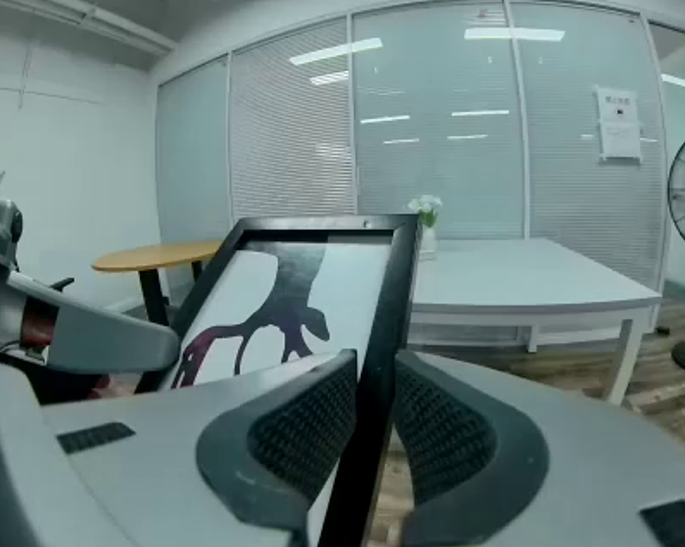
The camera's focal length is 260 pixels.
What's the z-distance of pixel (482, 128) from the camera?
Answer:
126.9 cm.
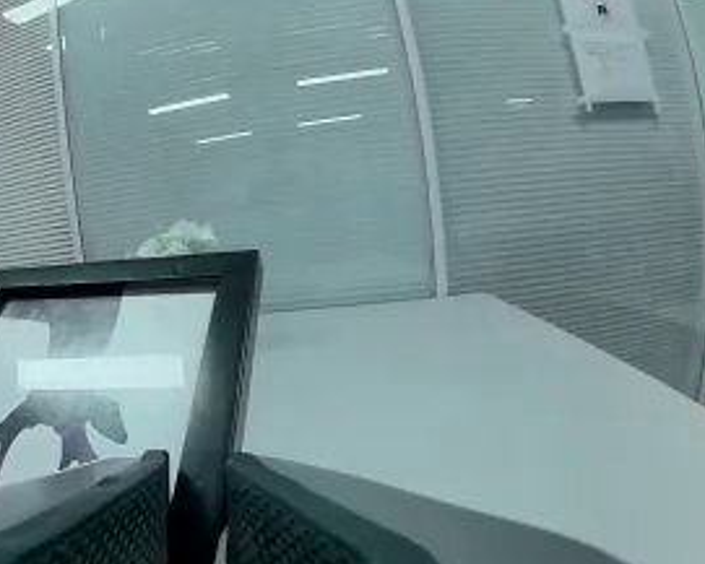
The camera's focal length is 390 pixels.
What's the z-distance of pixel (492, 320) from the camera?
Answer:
90.4 cm.
